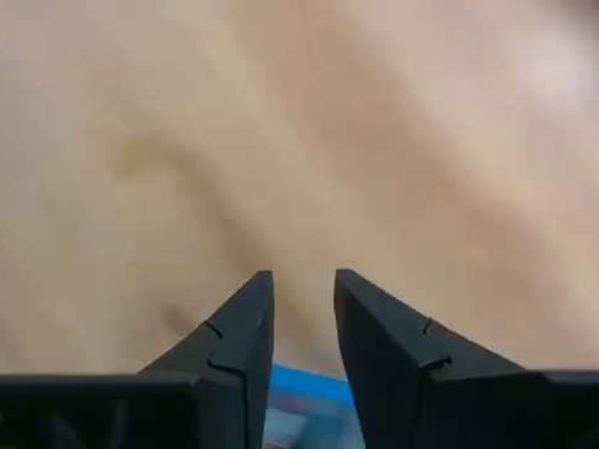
Query: How far from the camera would you say the point at (61, 288) is, in centimeters? Reply in plain English.
Result: Close to 17.0 cm.
Query: Given the point at (325, 366) and the point at (346, 308), return the one closer to the camera. Reply in plain English.
Result: The point at (346, 308) is nearer the lens.
Query: The point at (577, 95) — depth, in centimeters? Reply in plain English.
Result: Estimated at 19.1 cm.
Query: How far does the point at (388, 286) lie from the point of view of this shot, in centimeters? Reply in plain English.
Result: Around 17.8 cm.
